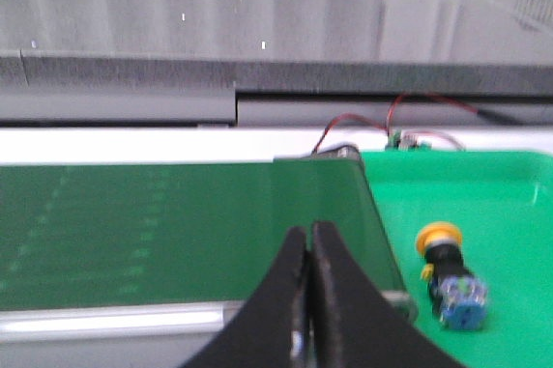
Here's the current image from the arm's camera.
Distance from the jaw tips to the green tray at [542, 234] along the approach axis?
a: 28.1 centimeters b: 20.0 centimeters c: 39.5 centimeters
a

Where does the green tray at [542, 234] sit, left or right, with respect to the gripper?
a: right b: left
a

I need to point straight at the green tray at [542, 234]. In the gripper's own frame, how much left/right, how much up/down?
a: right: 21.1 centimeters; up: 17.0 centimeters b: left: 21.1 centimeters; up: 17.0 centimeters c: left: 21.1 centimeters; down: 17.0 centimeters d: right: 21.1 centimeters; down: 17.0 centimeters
d

